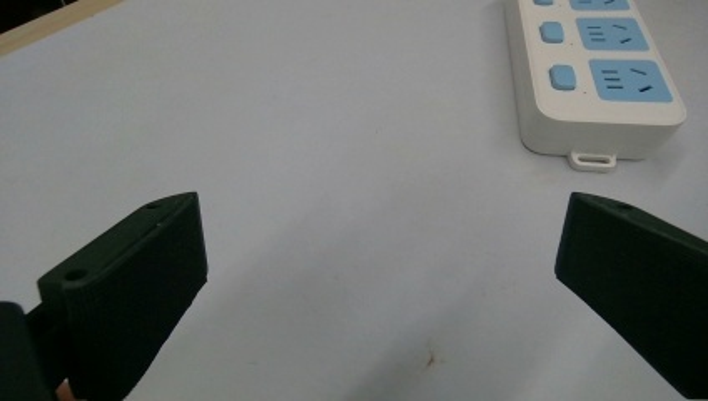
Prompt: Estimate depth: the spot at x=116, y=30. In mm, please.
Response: About 322 millimeters from the camera.

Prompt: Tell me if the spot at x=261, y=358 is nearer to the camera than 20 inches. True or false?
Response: true

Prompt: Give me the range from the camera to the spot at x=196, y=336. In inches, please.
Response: 7 inches, roughly.

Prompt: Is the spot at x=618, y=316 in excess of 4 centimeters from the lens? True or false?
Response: true

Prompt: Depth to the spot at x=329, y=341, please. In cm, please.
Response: I'd estimate 16 centimeters.

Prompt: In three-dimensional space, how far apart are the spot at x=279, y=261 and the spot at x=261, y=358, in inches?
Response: Roughly 2 inches.

